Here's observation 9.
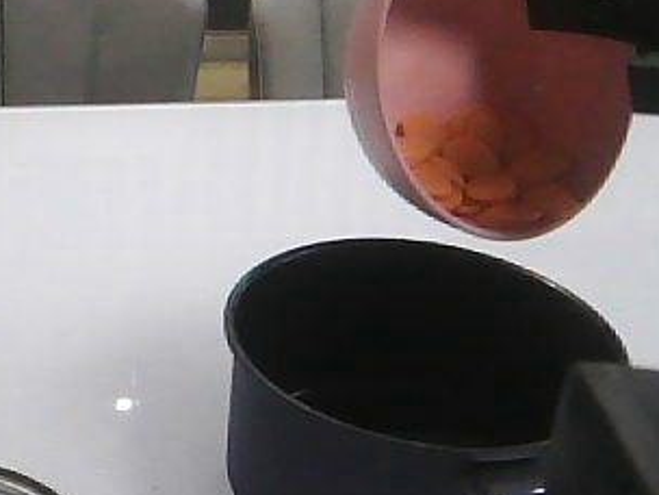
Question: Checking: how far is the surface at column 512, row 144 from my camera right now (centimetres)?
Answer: 46 centimeters

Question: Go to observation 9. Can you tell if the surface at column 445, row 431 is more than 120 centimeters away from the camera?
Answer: no

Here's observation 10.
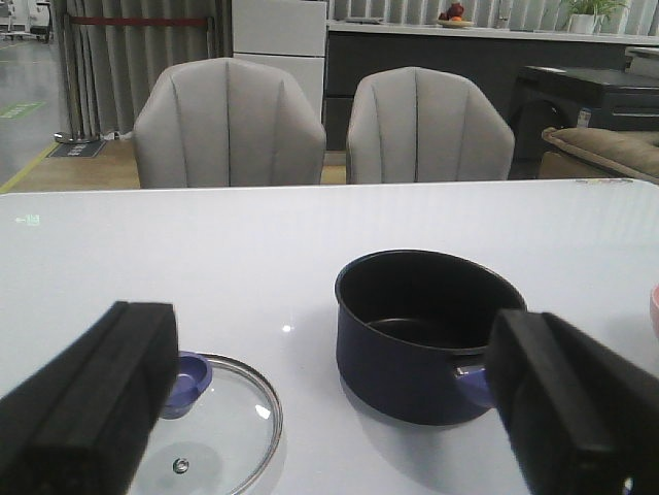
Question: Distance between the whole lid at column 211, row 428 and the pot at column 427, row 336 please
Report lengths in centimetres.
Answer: 24 centimeters

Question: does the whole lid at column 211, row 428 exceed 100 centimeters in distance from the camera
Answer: no

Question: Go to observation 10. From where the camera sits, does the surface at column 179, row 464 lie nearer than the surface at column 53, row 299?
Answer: yes

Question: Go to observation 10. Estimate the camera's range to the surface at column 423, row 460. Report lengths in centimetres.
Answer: 40 centimeters

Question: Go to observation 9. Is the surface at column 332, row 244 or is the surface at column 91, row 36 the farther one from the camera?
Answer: the surface at column 91, row 36

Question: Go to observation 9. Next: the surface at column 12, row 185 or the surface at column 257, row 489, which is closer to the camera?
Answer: the surface at column 257, row 489

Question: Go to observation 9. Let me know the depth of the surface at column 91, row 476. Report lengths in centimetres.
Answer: 50 centimeters

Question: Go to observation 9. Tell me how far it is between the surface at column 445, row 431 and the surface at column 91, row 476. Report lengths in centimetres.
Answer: 18 centimeters

